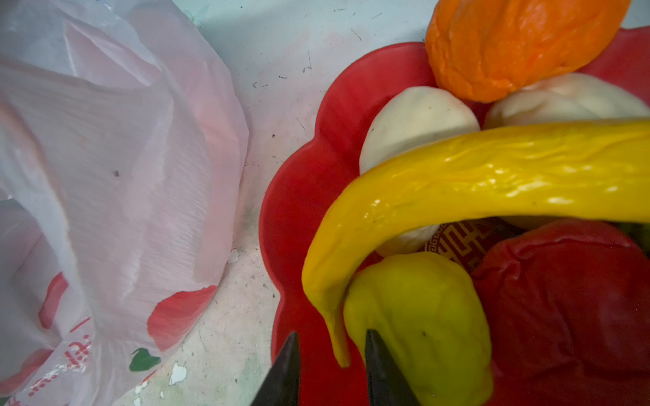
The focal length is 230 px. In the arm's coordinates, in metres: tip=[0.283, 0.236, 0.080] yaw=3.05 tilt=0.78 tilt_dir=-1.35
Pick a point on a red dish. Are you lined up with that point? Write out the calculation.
Red dish: pixel (309, 196)
Going straight down, the gripper lands at: (342, 329)
Gap right in the image ≈ -0.022 m
Gap up in the image ≈ 0.072 m
Image right, in the arm's axes = (cos(yaw), sin(yaw)) = (cos(3.05), sin(3.05)) = (-0.996, 0.091)
Image up, in the arm's axes = (-sin(yaw), cos(yaw)) = (-0.091, -0.996)
Move = gap right × image right + gap up × image up = -0.022 × (-0.996, 0.091) + 0.072 × (-0.091, -0.996) = (0.015, -0.074) m
Target = tip + move = (0.283, 0.236) + (0.015, -0.074) = (0.298, 0.162) m
Length of the move = √(0.015² + (-0.074)²) = 0.076 m
Lined up (within 0.02 m)? 0.076 ≥ 0.02, so no
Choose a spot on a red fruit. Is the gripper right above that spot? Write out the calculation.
Red fruit: pixel (569, 298)
Going straight down, the gripper lands at: (342, 329)
Gap right in the image ≈ 0.088 m
Gap up in the image ≈ 0.017 m
Image right, in the arm's axes = (cos(yaw), sin(yaw)) = (cos(3.05), sin(3.05)) = (-0.996, 0.091)
Image up, in the arm's axes = (-sin(yaw), cos(yaw)) = (-0.091, -0.996)
Move = gap right × image right + gap up × image up = 0.088 × (-0.996, 0.091) + 0.017 × (-0.091, -0.996) = (-0.089, -0.009) m
Target = tip + move = (0.283, 0.236) + (-0.089, -0.009) = (0.194, 0.227) m
Length of the move = √((-0.089)² + (-0.009)²) = 0.089 m
Lined up (within 0.02 m)? 0.089 ≥ 0.02, so no
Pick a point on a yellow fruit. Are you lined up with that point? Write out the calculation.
Yellow fruit: pixel (421, 323)
Going straight down, the gripper lands at: (342, 329)
Gap right in the image ≈ 0.036 m
Gap up in the image ≈ 0.008 m
Image right, in the arm's axes = (cos(yaw), sin(yaw)) = (cos(3.05), sin(3.05)) = (-0.996, 0.091)
Image up, in the arm's axes = (-sin(yaw), cos(yaw)) = (-0.091, -0.996)
Move = gap right × image right + gap up × image up = 0.036 × (-0.996, 0.091) + 0.008 × (-0.091, -0.996) = (-0.037, -0.005) m
Target = tip + move = (0.283, 0.236) + (-0.037, -0.005) = (0.246, 0.231) m
Length of the move = √((-0.037)² + (-0.005)²) = 0.037 m
Lined up (within 0.02 m)? 0.037 ≥ 0.02, so no
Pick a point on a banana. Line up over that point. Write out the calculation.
Banana: pixel (493, 176)
Going straight down, the gripper lands at: (342, 329)
Gap right in the image ≈ 0.061 m
Gap up in the image ≈ 0.052 m
Image right, in the arm's axes = (cos(yaw), sin(yaw)) = (cos(3.05), sin(3.05)) = (-0.996, 0.091)
Image up, in the arm's axes = (-sin(yaw), cos(yaw)) = (-0.091, -0.996)
Move = gap right × image right + gap up × image up = 0.061 × (-0.996, 0.091) + 0.052 × (-0.091, -0.996) = (-0.065, -0.046) m
Target = tip + move = (0.283, 0.236) + (-0.065, -0.046) = (0.218, 0.190) m
Length of the move = √((-0.065)² + (-0.046)²) = 0.080 m
Lined up before the move (within 0.02 m)? 0.080 ≥ 0.02, so no
